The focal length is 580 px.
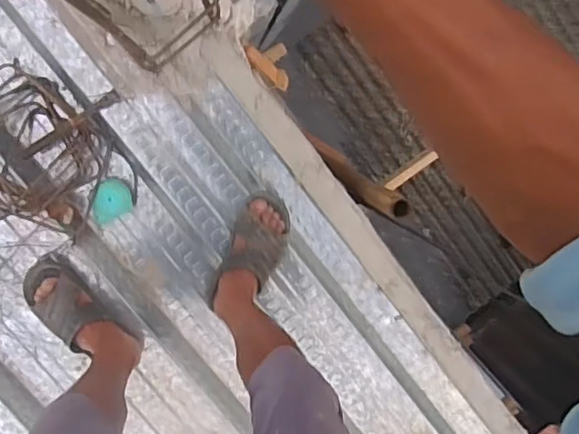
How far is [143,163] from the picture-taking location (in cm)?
110.8

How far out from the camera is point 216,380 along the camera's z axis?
4.171 feet

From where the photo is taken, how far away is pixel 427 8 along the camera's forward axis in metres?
0.23

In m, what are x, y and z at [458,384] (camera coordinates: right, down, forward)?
(0.365, 0.362, 1.308)

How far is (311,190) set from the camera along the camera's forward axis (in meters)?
1.21

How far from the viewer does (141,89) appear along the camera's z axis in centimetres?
107.7

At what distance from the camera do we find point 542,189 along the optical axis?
24.4 centimetres

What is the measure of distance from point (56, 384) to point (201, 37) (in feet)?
2.57

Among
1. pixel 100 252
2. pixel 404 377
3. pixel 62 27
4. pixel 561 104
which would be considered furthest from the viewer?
pixel 404 377

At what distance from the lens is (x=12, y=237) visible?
1096 millimetres

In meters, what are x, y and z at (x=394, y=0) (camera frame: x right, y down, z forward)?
(0.041, -0.085, 0.228)

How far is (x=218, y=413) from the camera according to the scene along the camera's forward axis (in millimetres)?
1237

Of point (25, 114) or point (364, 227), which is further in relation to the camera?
point (364, 227)

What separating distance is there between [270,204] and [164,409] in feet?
1.59

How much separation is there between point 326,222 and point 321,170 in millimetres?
108

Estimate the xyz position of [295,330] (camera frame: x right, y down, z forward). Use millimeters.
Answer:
(11, 233, 1209)

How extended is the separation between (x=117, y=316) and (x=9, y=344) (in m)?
0.24

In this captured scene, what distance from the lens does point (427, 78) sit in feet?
0.83

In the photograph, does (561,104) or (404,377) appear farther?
(404,377)

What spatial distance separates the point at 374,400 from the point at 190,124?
699 millimetres

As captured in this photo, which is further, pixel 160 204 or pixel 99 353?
pixel 160 204

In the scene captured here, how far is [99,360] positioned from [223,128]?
50.2cm

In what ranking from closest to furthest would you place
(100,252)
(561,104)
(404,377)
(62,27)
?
(561,104), (62,27), (100,252), (404,377)
